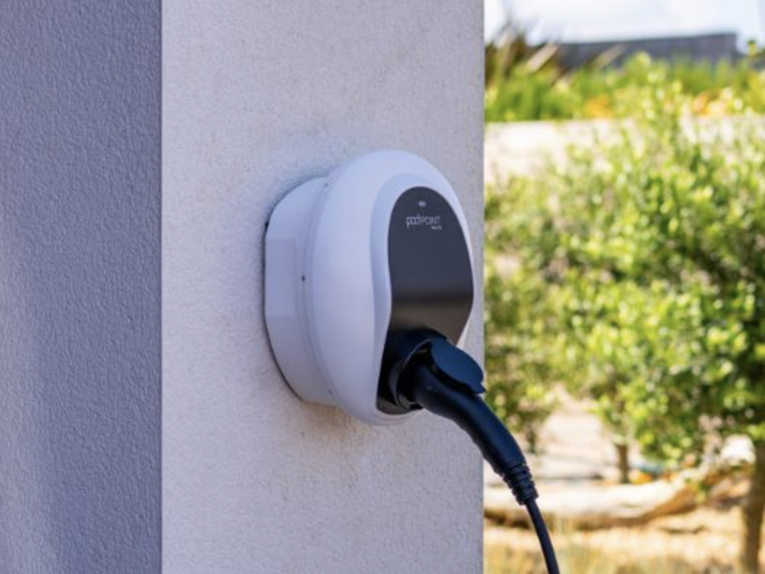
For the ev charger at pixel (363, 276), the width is 32 centimeters.
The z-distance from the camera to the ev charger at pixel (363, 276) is 286 centimeters.
